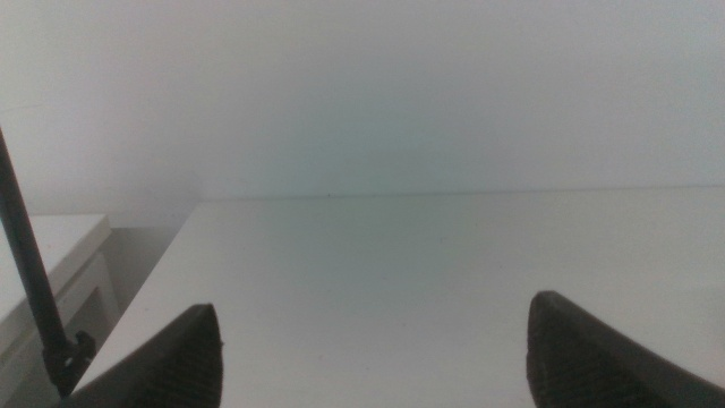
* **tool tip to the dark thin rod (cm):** 42
